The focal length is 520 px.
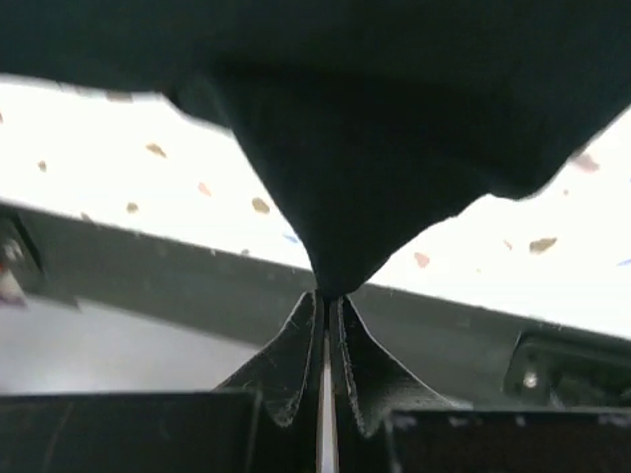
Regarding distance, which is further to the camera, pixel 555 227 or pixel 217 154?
pixel 217 154

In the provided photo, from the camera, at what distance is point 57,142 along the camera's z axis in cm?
37.1

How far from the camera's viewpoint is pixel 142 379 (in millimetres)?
581

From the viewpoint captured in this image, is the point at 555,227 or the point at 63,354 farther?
the point at 63,354

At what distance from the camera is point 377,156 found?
281 millimetres

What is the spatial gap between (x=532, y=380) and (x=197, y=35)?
312 mm

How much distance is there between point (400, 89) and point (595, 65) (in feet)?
0.292

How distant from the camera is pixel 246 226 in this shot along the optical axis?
365mm

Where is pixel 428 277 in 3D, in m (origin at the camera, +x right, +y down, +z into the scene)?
(0.074, 0.027, 0.341)

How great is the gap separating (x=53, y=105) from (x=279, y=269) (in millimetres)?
186

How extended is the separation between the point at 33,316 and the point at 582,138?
55.2cm

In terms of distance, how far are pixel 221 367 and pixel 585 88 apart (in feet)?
1.297

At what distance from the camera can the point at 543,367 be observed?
1.158ft

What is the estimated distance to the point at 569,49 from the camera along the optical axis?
223 mm

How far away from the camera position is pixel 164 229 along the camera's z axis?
0.398 meters

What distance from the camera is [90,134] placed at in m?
0.355

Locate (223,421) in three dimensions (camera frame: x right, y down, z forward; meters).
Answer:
(-0.006, 0.012, 0.033)

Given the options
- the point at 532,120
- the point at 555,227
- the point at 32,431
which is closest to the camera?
the point at 32,431

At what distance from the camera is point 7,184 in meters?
0.425

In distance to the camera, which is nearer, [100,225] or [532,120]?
[532,120]

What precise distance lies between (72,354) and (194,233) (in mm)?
313

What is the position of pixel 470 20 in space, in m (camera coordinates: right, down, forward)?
(0.069, -0.096, 0.230)

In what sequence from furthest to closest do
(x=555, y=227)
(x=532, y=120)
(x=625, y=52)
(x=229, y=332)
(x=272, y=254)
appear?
(x=229, y=332) > (x=272, y=254) > (x=555, y=227) > (x=532, y=120) > (x=625, y=52)
